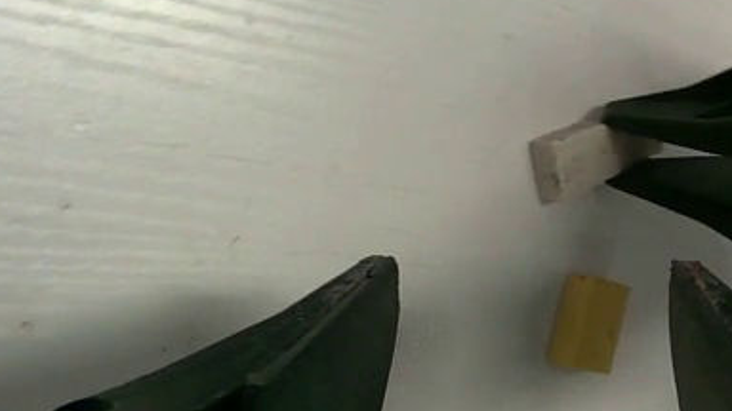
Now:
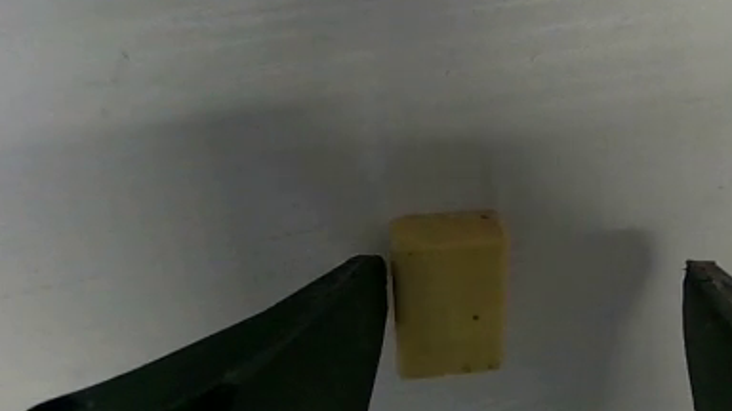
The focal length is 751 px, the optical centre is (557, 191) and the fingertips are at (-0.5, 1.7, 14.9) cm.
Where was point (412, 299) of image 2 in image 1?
[570, 323]
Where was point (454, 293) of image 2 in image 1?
[588, 322]
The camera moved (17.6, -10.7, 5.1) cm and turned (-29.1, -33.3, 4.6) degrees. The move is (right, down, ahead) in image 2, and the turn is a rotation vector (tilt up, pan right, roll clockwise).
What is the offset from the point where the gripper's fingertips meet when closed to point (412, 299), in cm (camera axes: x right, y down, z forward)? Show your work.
Match in image 1: (570, 323)
Lens distortion: small
With the camera's turn undone = (570, 323) rotated by (29.1, 33.3, -4.6) degrees = (1091, -121)
Disparity in x = 1091 − 412 = 679 px
Pixels from centre = 1091 − 557 = 534 px
Depth = (focal length × move right − pixels from centre × move ahead) / disparity = (751 × 17.6 − 534 × 5.1) / 679 = (13217.6 − 2723.4) / 679 = 10494.2 / 679 = 15.5 cm
Right of the camera = (x − centre x) × depth / focal length = (412 − 557) × 15.5 / 751 = -3.0 cm
Down from the camera = (y − centre y) × depth / focal length = (299 − 191) × 15.5 / 751 = 2.2 cm
From the fingertips = (right, down, depth) − fingertips = (-3.0, 2.2, 15.5) − (-0.5, 1.7, 14.9) = (-2.5, 0.5, 0.6) cm
Between the fingers? maybe
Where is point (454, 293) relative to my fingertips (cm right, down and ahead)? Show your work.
Match in image 1: (588, 322)
Lens distortion: small
With the camera's turn undone = (588, 322) rotated by (29.1, 33.3, -4.6) degrees = (1119, -126)
Disparity in x = 1119 − 454 = 665 px
Pixels from centre = 1119 − 557 = 562 px
Depth = (focal length × move right − pixels from centre × move ahead) / disparity = (751 × 17.6 − 562 × 5.1) / 665 = (13217.6 − 2866.2) / 665 = 10351.4 / 665 = 15.6 cm
Right of the camera = (x − centre x) × depth / focal length = (454 − 557) × 15.6 / 751 = -2.1 cm
Down from the camera = (y − centre y) × depth / focal length = (293 − 191) × 15.6 / 751 = 2.1 cm
From the fingertips = (right, down, depth) − fingertips = (-2.1, 2.1, 15.6) − (-0.5, 1.7, 14.9) = (-1.6, 0.4, 0.7) cm
Between the fingers? yes
